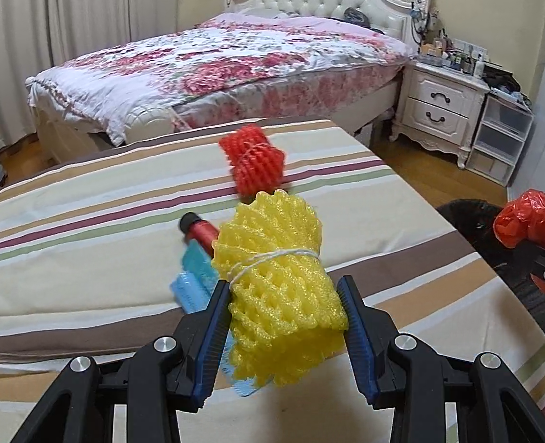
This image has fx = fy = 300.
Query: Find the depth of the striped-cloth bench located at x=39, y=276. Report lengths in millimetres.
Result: ~196 mm
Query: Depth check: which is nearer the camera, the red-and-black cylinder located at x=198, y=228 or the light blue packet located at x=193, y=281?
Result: The light blue packet
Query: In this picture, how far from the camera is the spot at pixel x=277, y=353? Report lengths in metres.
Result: ~0.091 m
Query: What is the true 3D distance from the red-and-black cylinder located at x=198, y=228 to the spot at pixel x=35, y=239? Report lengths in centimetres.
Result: ~18.8 cm
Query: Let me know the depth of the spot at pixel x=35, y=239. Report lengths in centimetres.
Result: ~23.0 cm
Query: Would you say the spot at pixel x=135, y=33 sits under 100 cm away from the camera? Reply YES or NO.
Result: NO
